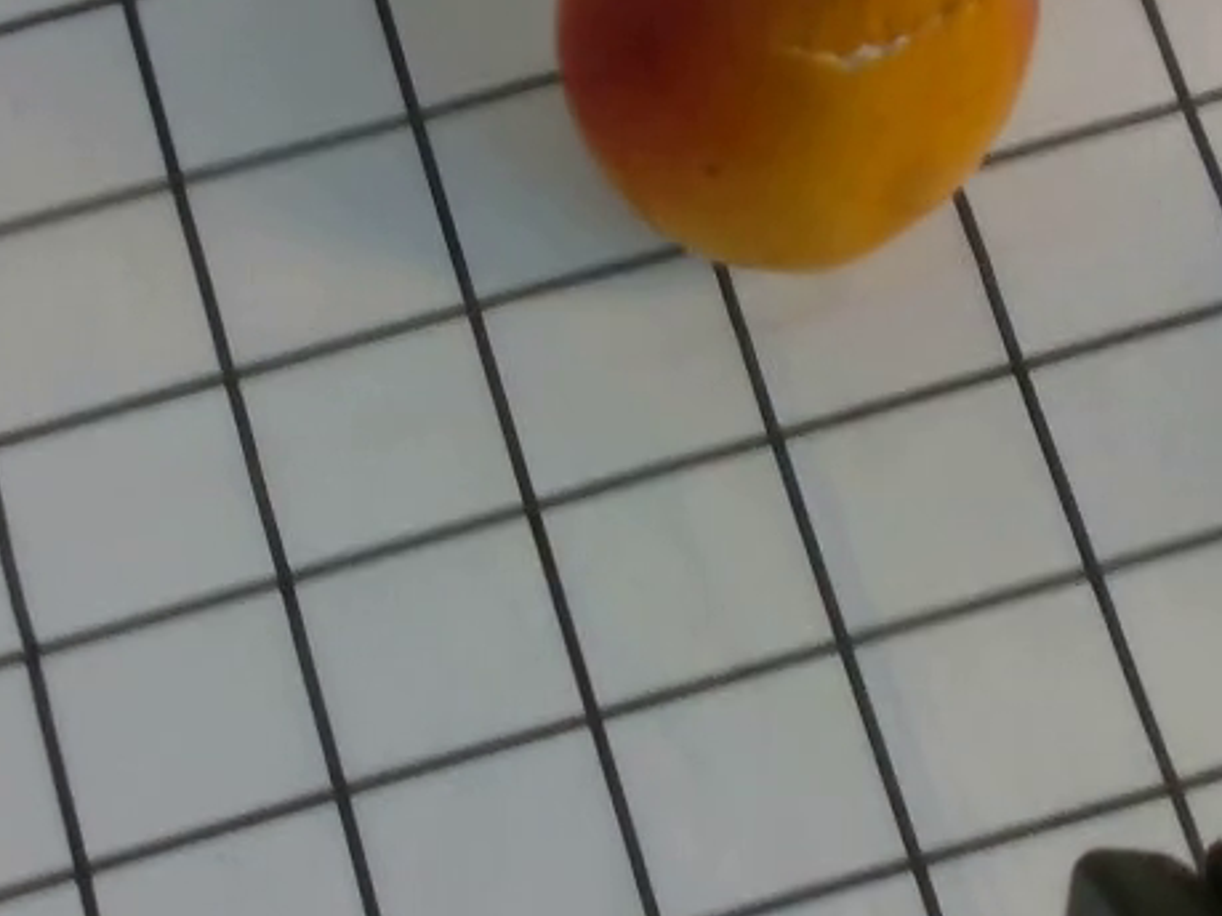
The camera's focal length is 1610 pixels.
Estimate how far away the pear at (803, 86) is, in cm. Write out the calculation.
Real size ≈ 8.5 cm
Edge pixels: (565, 86), (1020, 86)
Size in pixels = 1020 - 565 = 455 px
Depth = focal length * real size / size in pixels = 1610 * 8.5 / 455 = 30.1 cm
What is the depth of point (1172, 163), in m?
0.350
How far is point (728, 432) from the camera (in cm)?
34.0
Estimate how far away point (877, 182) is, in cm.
29.9
